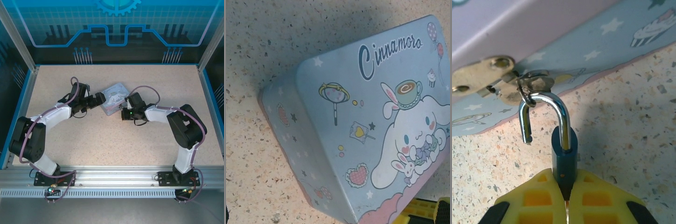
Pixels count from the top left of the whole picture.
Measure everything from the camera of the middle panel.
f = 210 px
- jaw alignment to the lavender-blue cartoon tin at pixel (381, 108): 3.7 centimeters right, 1.8 centimeters up
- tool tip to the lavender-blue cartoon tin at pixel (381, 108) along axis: 7.5 centimeters
